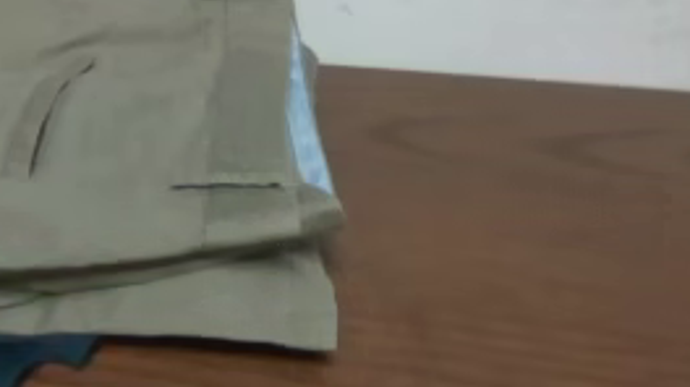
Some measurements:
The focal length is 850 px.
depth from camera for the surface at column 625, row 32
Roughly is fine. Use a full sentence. The camera sees the surface at column 625, row 32 at a depth of 614 mm.
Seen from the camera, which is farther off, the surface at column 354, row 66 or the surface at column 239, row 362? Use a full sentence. Between the surface at column 354, row 66 and the surface at column 239, row 362, the greater distance from the camera belongs to the surface at column 354, row 66.
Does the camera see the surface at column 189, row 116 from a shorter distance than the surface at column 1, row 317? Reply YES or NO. NO
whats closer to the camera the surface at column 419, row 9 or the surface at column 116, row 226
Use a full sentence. Of the two, the surface at column 419, row 9 and the surface at column 116, row 226, the one nearest the camera is the surface at column 116, row 226.
